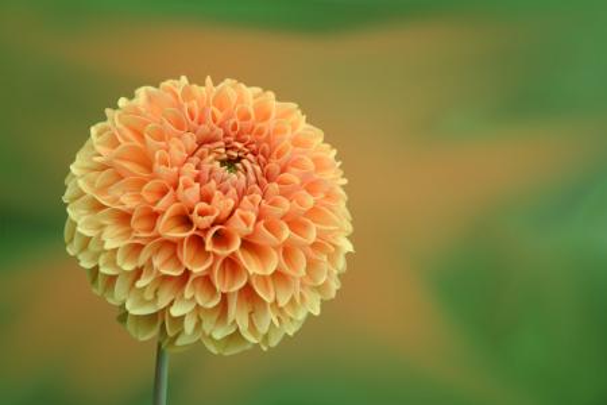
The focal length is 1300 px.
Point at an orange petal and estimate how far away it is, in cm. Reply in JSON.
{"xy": [131, 161], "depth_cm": 40.4}
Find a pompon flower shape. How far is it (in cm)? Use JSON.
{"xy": [209, 215], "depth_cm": 39.3}
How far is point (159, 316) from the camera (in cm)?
40.4
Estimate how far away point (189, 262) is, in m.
0.39
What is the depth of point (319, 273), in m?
0.41
